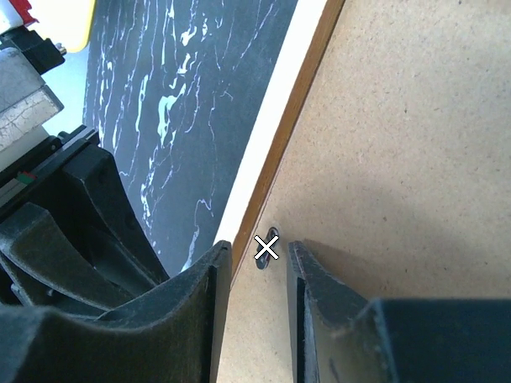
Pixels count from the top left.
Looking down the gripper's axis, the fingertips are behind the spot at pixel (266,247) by 1.0cm.
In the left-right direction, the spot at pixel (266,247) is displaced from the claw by 0.4cm to the right.
